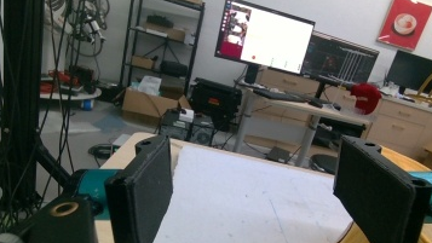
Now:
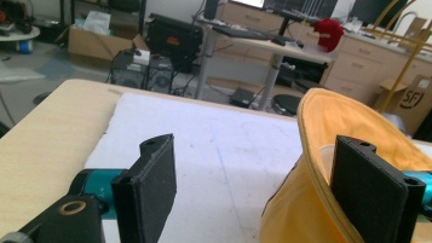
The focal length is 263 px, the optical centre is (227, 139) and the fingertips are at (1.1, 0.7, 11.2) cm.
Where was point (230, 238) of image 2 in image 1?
out of view
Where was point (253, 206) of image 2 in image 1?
out of view
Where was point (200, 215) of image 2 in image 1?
out of view
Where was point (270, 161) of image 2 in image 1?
[321, 215]
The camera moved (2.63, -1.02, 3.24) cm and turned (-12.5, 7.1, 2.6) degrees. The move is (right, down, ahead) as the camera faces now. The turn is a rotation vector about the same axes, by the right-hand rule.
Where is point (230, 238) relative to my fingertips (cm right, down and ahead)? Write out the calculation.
Match in image 1: out of view, so can't triangulate
Depth by eye ≈ 20.6 cm
Right of the camera = (x − centre x) × depth / focal length = (230 − 227) × 20.6 / 263 = 0.2 cm
Down from the camera = (y − centre y) × depth / focal length = (238 − 139) × 20.6 / 263 = 7.8 cm
Offset = (right, down, depth) − fingertips = (0.2, 7.8, 20.6) − (1.1, 0.7, 11.2) = (-0.9, 7.1, 9.4) cm
Between the fingers? no
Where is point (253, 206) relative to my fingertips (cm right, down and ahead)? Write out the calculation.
Match in image 1: out of view, so can't triangulate
Depth by eye ≈ 24.6 cm
Right of the camera = (x − centre x) × depth / focal length = (253 − 227) × 24.6 / 263 = 2.4 cm
Down from the camera = (y − centre y) × depth / focal length = (206 − 139) × 24.6 / 263 = 6.3 cm
Offset = (right, down, depth) − fingertips = (2.4, 6.3, 24.6) − (1.1, 0.7, 11.2) = (1.3, 5.6, 13.4) cm
Between the fingers? no
